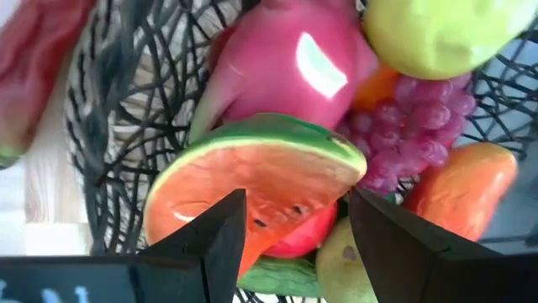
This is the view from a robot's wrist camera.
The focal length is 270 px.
Aligning with the pink dragon fruit at 289,62. Lateral correction? Vertical correction?
Options: 0.1 centimetres left, 5.0 centimetres up | 0.1 centimetres left, 5.0 centimetres down
-> 0.1 centimetres left, 5.0 centimetres up
Euclidean distance, fingertips → the watermelon slice at 251,182 (cm)?
-> 2.1 centimetres
How much reach is still needed along the approach axis to get level with the pink dragon fruit at 289,62?
Options: 8.8 centimetres | 4.6 centimetres | 2.4 centimetres
-> 4.6 centimetres
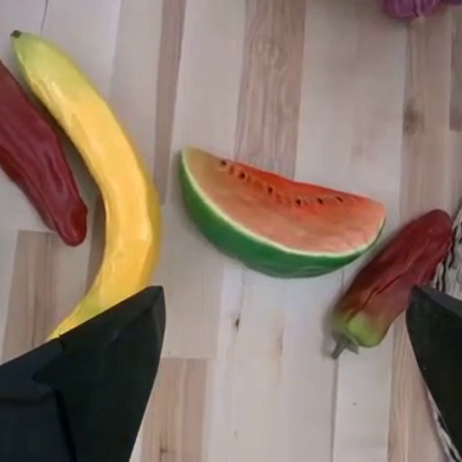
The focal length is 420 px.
Aligning with the long red pepper. Lateral correction? Vertical correction?
Options: 14.8 centimetres right, 3.1 centimetres up | 14.8 centimetres right, 3.1 centimetres down | 14.8 centimetres left, 3.1 centimetres down | 14.8 centimetres left, 3.1 centimetres up
-> 14.8 centimetres left, 3.1 centimetres up
How much reach is still needed along the approach axis to get level with the long red pepper?
Options: 51.6 centimetres | 27.6 centimetres | 96.4 centimetres | 14.8 centimetres
-> 14.8 centimetres
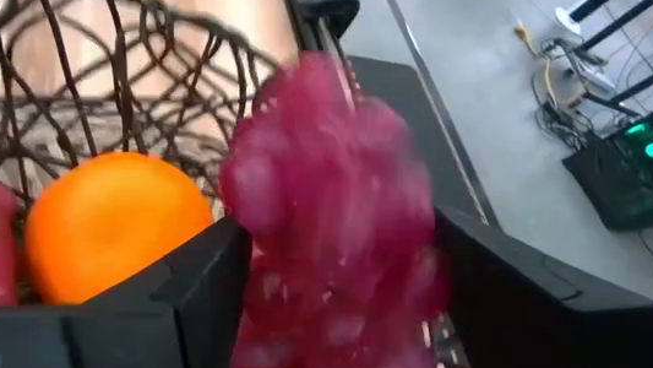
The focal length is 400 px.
Aligning with the purple-red grapes. Lateral correction? Vertical correction (cm)?
-> 0.5 centimetres left, 1.5 centimetres up
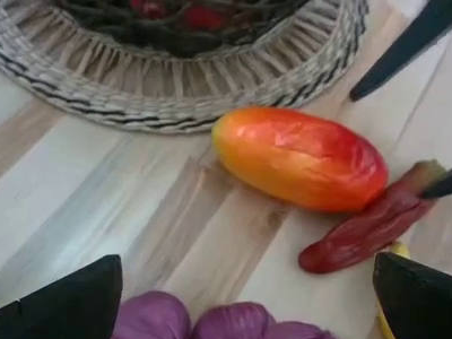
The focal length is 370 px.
Aligning with the orange-red mango at 300,158. Lateral correction? Vertical correction?
Options: 4.1 centimetres left, 0.7 centimetres up | 4.1 centimetres right, 0.7 centimetres up
-> 4.1 centimetres right, 0.7 centimetres up
